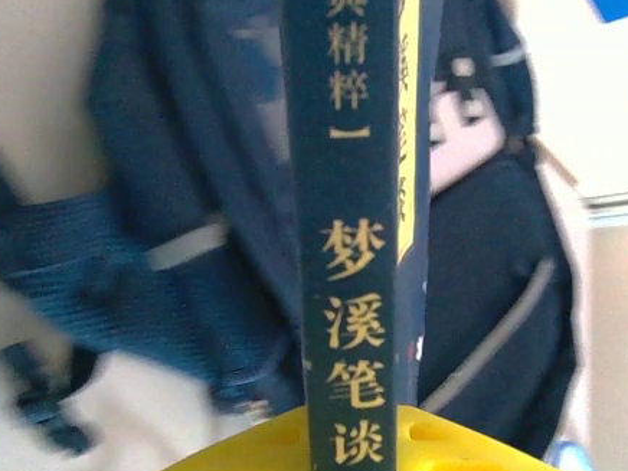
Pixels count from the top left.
Seen from the camera, the spot at pixel (124,391) lies at a depth of 28.6 centimetres.
From where the picture was taken, the spot at pixel (277,372) is about 29.0 centimetres away.
Measured from the camera, the closer of the spot at pixel (584,124) and the spot at pixel (550,274) is the spot at pixel (550,274).
In this photo, of the spot at pixel (489,339) and the spot at pixel (267,399), the more distant one is the spot at pixel (489,339).
The camera sees the spot at pixel (160,113) at a depth of 26.4 centimetres.
